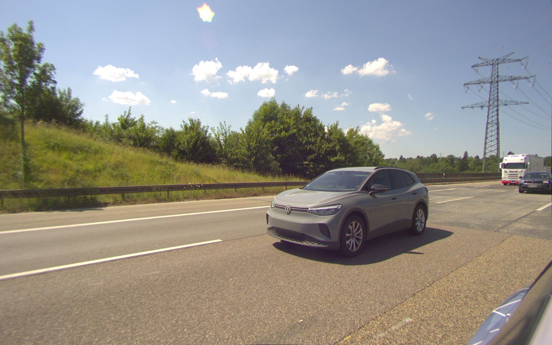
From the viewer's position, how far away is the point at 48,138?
16.6 meters

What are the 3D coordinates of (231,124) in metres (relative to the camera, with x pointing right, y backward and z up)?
(-4.25, -29.33, 4.43)

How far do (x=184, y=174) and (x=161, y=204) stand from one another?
6.59 metres

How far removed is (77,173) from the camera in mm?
14969

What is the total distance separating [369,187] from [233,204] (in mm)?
7788

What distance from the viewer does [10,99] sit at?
12.9m

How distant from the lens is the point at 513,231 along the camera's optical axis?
282 inches

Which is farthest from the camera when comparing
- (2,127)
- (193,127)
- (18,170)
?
(193,127)

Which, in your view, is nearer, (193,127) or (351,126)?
(193,127)

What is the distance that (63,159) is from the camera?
15.2 metres

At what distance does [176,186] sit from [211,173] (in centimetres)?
569

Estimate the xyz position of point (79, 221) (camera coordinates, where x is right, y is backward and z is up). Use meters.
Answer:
(-5.50, -8.16, -1.45)

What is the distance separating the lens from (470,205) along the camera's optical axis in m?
12.3

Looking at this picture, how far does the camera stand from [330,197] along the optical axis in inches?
203

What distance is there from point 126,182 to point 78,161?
16.3 feet

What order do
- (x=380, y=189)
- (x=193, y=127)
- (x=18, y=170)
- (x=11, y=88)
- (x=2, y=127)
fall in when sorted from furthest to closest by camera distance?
(x=193, y=127)
(x=2, y=127)
(x=18, y=170)
(x=11, y=88)
(x=380, y=189)

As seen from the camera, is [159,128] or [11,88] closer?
[11,88]

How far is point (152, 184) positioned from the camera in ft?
44.5

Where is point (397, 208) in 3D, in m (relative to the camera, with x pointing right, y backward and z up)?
(2.64, -6.02, -0.80)

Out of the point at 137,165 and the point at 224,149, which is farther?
the point at 224,149

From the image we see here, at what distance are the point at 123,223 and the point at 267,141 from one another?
2097 cm

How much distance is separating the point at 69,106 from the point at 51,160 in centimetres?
1051

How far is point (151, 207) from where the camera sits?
11456 mm
